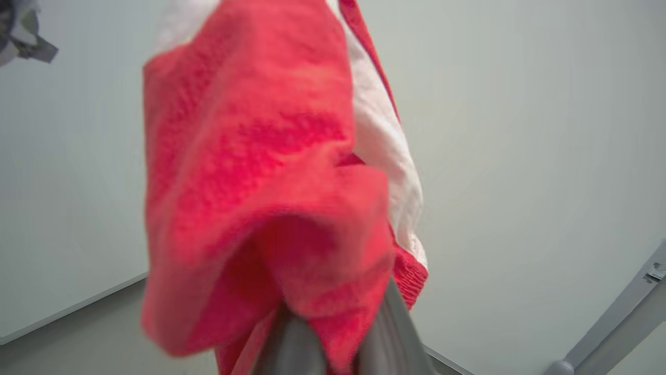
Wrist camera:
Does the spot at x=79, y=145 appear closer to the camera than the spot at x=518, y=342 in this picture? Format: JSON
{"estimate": true}
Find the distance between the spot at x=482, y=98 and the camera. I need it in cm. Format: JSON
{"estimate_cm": 48.0}
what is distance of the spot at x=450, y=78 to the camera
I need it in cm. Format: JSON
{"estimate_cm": 49.4}
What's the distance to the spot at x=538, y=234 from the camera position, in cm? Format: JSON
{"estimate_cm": 48.9}
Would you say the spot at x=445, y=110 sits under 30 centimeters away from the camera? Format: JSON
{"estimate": false}
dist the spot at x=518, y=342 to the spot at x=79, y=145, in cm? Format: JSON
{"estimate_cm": 94.9}
